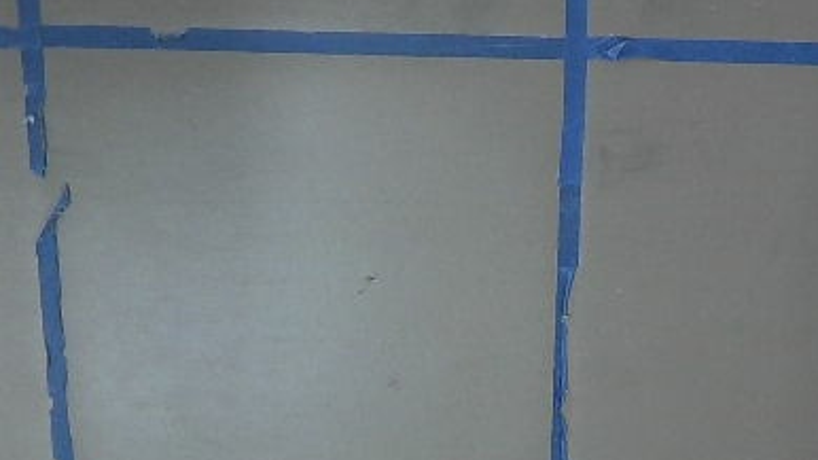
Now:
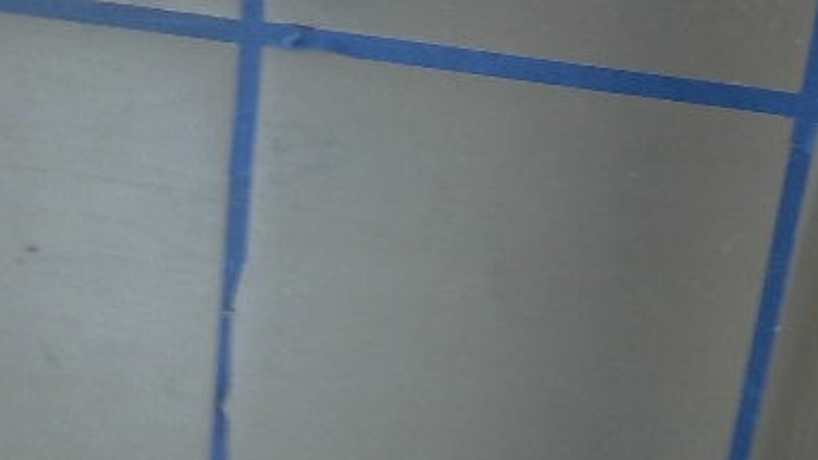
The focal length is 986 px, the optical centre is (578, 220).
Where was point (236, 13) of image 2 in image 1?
[561, 32]
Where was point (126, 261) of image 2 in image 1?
[462, 280]
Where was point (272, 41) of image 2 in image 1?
[596, 54]
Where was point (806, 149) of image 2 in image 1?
out of view
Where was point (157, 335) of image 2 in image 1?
[494, 348]
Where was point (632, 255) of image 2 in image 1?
out of view
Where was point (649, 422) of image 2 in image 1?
out of view
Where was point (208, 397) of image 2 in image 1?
[545, 402]
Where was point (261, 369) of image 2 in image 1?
[595, 369]
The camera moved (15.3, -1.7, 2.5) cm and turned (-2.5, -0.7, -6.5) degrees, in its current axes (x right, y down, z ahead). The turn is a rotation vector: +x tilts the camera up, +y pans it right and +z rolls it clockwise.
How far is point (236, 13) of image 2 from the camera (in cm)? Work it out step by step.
Match in image 1: (561, 32)
Lens distortion: small
Without the rotation = (561, 32) rotated by (2.5, 0.7, 6.5) degrees = (597, -13)
Shift in x = 597 − 236 = 361 px
Pixels from centre = 597 − 578 = 19 px
Depth = (focal length × move right − pixels from centre × move ahead) ÷ shift = (986 × 15.3 − 19 × 2.5) ÷ 361 = (15085.8 − 47.5) ÷ 361 = 15038.3 ÷ 361 = 41.7 cm
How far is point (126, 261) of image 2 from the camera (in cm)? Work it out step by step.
Match in image 1: (462, 280)
Lens distortion: small
Without the rotation = (462, 280) rotated by (2.5, 0.7, 6.5) degrees = (471, 224)
Shift in x = 471 − 126 = 345 px
Pixels from centre = 471 − 578 = -107 px
Depth = (focal length × move right − pixels from centre × move ahead) ÷ shift = (986 × 15.3 − (-107) × 2.5) ÷ 345 = (15085.8 − (-267.5)) ÷ 345 = 15353.3 ÷ 345 = 44.5 cm
